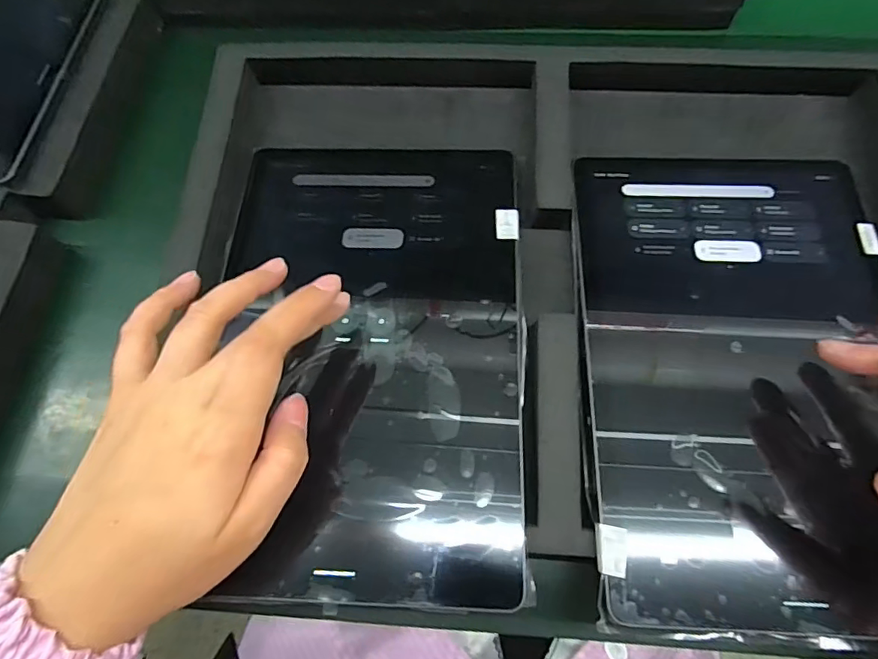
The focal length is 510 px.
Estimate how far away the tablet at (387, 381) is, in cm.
27.3
